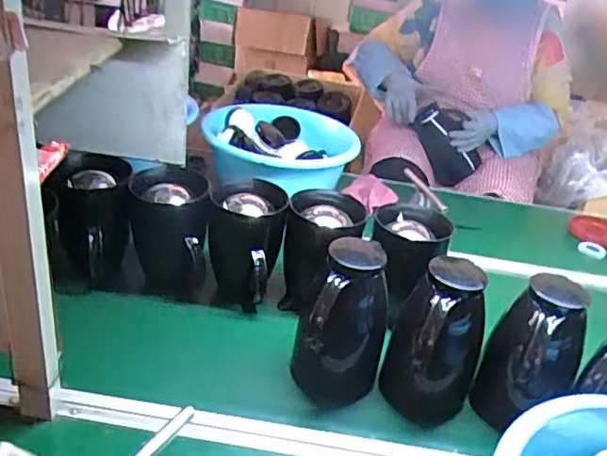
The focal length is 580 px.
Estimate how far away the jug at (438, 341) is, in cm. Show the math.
Endpoints: (460, 258), (412, 423)
True size ~ 23.4 cm
Size in the image = sqrt((460 - 412)**2 + (423 - 258)**2) = 172 px
Depth = focal length * true size / size in the image = 580 * 23.4 / 172 = 78.9 cm
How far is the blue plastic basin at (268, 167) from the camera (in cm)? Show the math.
Endpoints: (200, 122), (358, 155)
True size ~ 32.4 cm
Size in the image = sqrt((358 - 200)**2 + (155 - 122)**2) = 161 px
Depth = focal length * true size / size in the image = 580 * 32.4 / 161 = 116.7 cm
